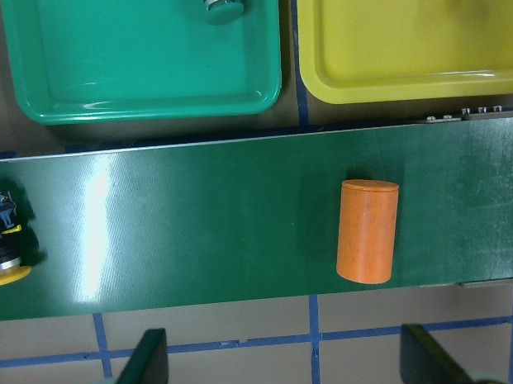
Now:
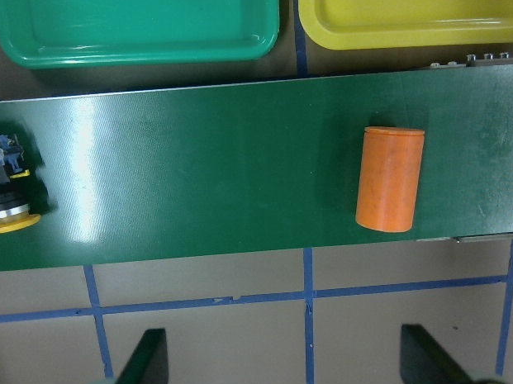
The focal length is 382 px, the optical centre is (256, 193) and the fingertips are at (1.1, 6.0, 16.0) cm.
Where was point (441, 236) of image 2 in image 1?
[438, 283]
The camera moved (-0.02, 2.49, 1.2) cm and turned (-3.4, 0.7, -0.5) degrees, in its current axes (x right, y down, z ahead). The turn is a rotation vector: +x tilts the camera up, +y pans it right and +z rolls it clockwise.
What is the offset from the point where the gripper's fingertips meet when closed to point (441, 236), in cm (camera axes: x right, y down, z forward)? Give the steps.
In image 1: (438, 283)
Lens distortion: small
Corrected for the turn = (438, 283) rotated by (3.4, -0.7, 0.5) degrees = (429, 260)
Parallax in y = 260 - 236 = 24 px
Pixels from centre = 260 - 193 = 67 px
Depth = (focal length * move down - pixels from centre * move ahead) / parallax = (382 * 2.49 - 67 * 1.2) / 24 = (951.18 - 80.4) / 24 = 870.78 / 24 = 36.3 cm
Right of the camera = (x - centre x) * depth / focal length = (441 - 256) * 36.3 / 382 = 17.6 cm
Down from the camera = (y - centre y) * depth / focal length = (236 - 193) * 36.3 / 382 = 4.1 cm
Offset = (right, down, depth) - fingertips = (17.6, 4.1, 36.3) - (1.1, 6.0, 16.0) = (16.5, -1.9, 20.3) cm
Would the fingertips close on that exact spot? no
